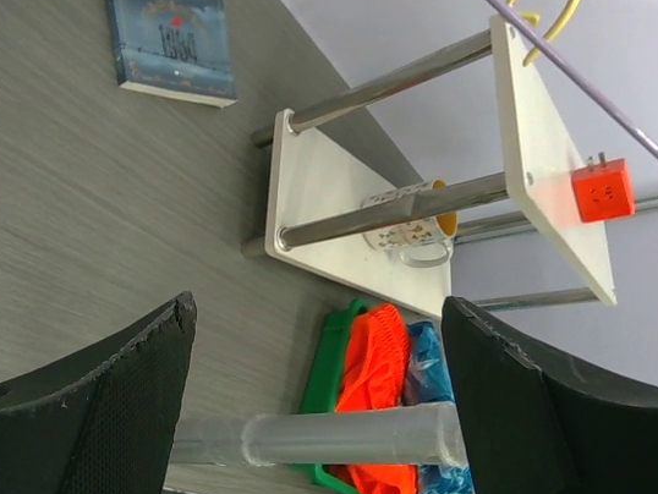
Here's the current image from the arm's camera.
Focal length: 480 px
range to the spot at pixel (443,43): 79 cm.
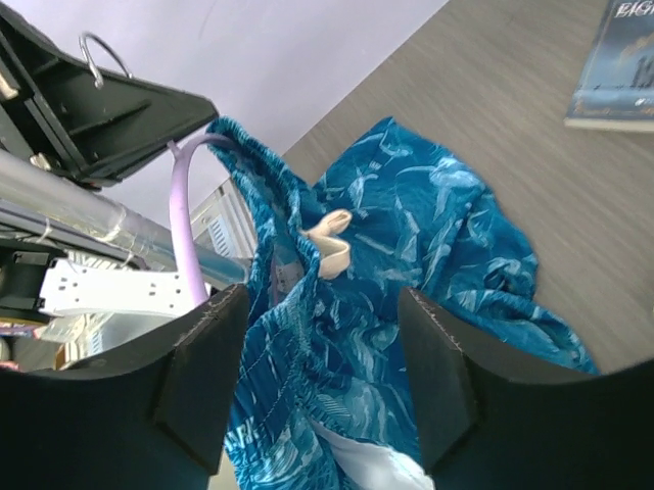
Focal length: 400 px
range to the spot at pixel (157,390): 7 cm.
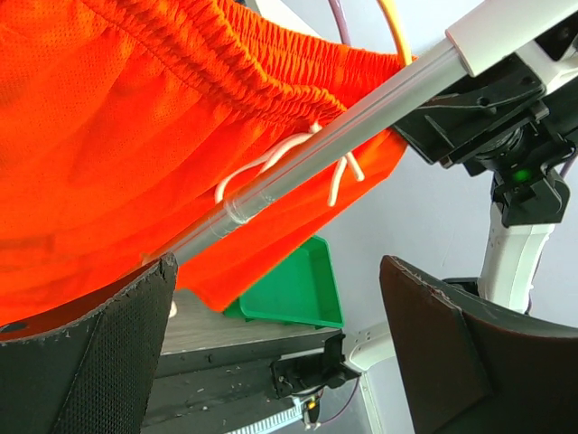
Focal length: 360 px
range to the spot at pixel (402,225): 102 cm.
